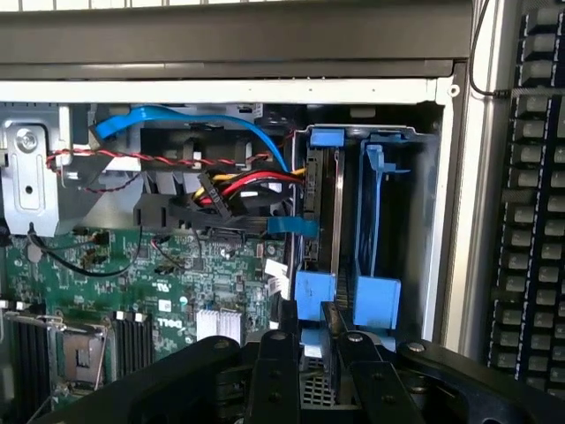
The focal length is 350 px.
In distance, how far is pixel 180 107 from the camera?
0.18 meters

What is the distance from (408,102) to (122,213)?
1.017ft

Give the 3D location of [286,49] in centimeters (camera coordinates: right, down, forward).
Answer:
(0.2, -7.5, 15.6)

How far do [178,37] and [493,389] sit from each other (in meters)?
0.18

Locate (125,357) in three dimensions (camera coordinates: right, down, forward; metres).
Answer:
(-0.167, 0.151, 0.367)

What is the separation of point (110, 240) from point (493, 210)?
1.213 feet

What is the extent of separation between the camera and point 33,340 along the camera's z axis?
0.38 m

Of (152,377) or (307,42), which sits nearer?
(152,377)

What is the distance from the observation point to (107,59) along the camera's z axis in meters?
0.17

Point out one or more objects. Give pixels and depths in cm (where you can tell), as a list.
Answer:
- green motherboard (177, 291): 35.2 cm
- grey metal drive cage (428, 222): 17.6 cm
- blue flat cable (177, 118)
- disk (316, 290): 18.4 cm

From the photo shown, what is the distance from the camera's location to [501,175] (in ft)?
0.96

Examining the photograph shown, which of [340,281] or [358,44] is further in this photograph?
[340,281]

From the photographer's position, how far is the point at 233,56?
0.526 ft

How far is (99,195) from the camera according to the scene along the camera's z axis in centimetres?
31.2

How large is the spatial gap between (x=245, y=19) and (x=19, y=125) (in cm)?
21.4

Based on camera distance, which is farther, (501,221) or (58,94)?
(501,221)

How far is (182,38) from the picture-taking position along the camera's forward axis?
0.16 meters

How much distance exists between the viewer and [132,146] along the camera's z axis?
250mm
